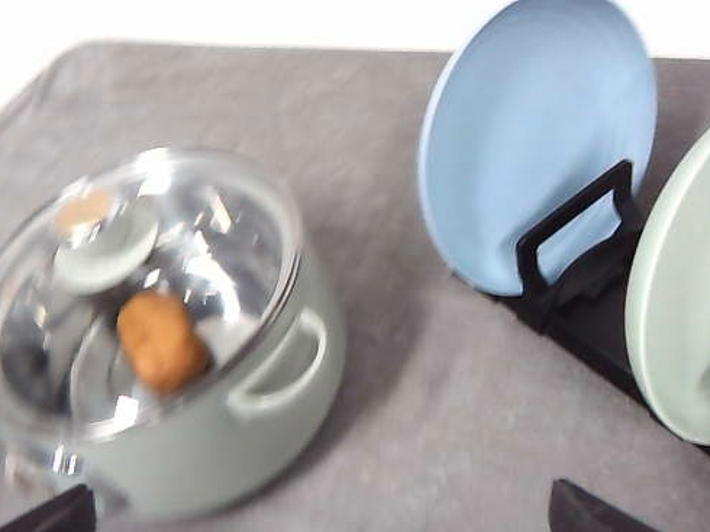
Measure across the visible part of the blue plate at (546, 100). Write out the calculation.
Real span ≈ 19.3 cm
Edges: (428, 225), (638, 38)
Apparent span = √((638 - 428)² + (225 - 38)²) = 281 px
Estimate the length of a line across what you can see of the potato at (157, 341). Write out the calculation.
Real span ≈ 5.0 cm
Edges: (127, 358), (191, 324)
Apparent span = √((191 - 127)² + (358 - 324)²) = 72 px
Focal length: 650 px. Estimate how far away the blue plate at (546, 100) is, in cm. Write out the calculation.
Depth = focal length × real span / apparent span = 650 × 19.3 / 281 = 44.6 cm
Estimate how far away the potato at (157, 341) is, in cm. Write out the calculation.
Depth = focal length × real span / apparent span = 650 × 5.0 / 72 = 45.1 cm
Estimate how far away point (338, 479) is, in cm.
46.0
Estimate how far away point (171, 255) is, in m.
0.497
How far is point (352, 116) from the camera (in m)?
0.705
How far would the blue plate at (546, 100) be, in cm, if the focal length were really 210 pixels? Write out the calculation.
Depth = focal length × real span / apparent span = 210 × 19.3 / 281 = 14.4 cm
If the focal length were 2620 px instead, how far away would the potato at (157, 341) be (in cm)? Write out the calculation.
Depth = focal length × real span / apparent span = 2620 × 5.0 / 72 = 181.9 cm
